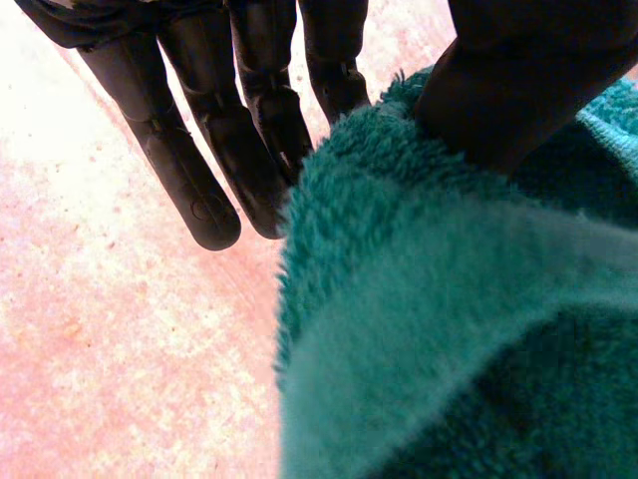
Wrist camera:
Estimate the camera's range to the spot at pixel <185, 392>. (in mm) A rough figure will do. -> Approximately 630 millimetres.
Give the depth of the spot at pixel <175, 312> relative to the camera. (in mm) A rough figure will do. -> Approximately 653 millimetres.
I'm wondering how far the spot at pixel <156, 319> is from the spot at pixel <175, 312>. (in mm) A rough figure will do. -> Approximately 32 millimetres.
